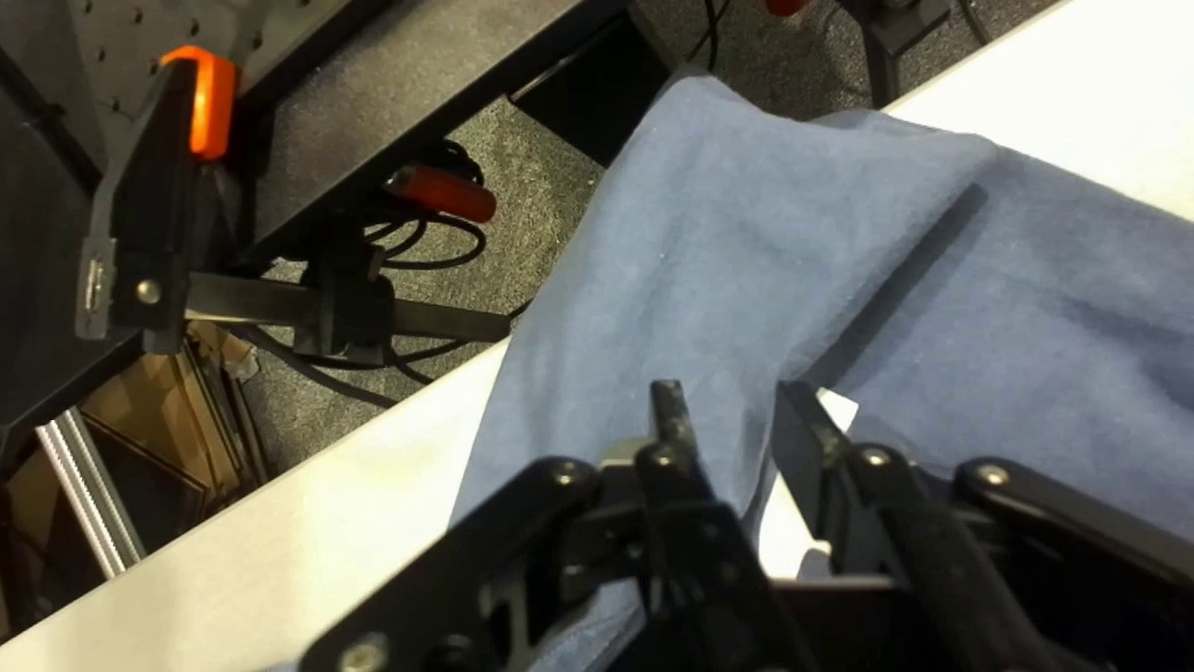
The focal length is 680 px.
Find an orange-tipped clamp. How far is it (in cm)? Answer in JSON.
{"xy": [217, 71], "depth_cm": 24.1}
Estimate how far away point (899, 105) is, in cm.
21.7
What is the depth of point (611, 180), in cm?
24.1
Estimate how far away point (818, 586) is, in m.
0.096
